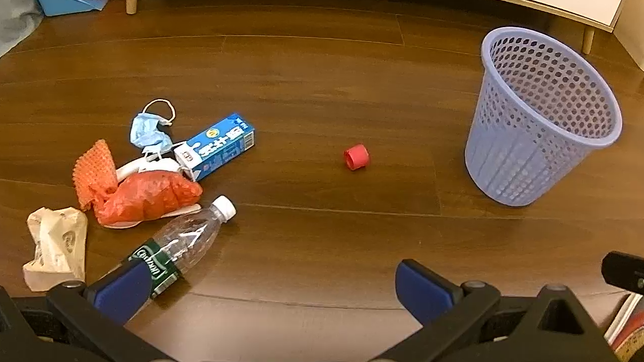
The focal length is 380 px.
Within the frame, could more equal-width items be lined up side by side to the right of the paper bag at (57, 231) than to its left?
Yes.
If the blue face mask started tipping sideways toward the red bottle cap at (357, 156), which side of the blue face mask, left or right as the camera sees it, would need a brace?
Right.
